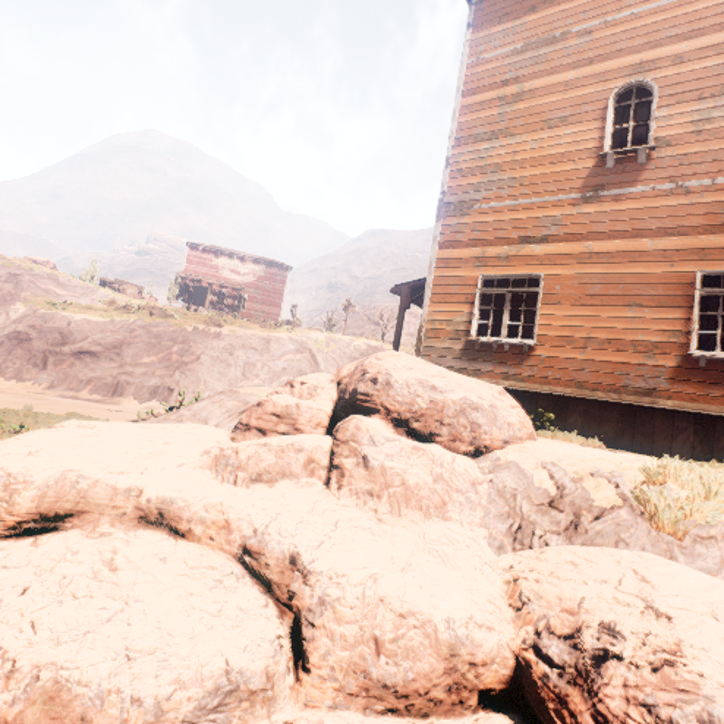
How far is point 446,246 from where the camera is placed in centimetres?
1115

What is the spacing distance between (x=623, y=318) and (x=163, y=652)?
8878 millimetres

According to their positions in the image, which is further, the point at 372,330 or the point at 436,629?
the point at 372,330

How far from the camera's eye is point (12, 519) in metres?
3.26

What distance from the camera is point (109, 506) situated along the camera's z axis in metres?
3.52

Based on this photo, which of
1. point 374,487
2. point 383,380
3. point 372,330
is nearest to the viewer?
point 374,487

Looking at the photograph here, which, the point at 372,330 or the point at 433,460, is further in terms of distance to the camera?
the point at 372,330

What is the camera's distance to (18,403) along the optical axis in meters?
18.5

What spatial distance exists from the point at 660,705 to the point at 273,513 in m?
2.55

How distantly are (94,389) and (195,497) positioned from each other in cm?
2606

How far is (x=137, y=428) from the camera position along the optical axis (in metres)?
5.98

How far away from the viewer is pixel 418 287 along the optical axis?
1367 centimetres

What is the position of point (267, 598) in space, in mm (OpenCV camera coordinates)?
(-652, 1621, 3323)

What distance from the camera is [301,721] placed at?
8.25 ft

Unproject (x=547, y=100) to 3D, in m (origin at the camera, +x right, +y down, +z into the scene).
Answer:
(4.16, -5.88, 10.22)

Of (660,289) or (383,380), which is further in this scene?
(660,289)

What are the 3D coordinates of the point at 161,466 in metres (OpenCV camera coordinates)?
(-1.79, 0.92, 4.24)

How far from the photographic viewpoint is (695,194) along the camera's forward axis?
8368 millimetres

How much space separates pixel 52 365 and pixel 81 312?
536cm

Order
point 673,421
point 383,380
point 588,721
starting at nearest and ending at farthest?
point 588,721 → point 383,380 → point 673,421

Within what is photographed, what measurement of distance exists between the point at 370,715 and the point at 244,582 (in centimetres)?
112

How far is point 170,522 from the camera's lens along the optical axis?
3.55 m

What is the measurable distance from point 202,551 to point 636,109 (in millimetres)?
14617
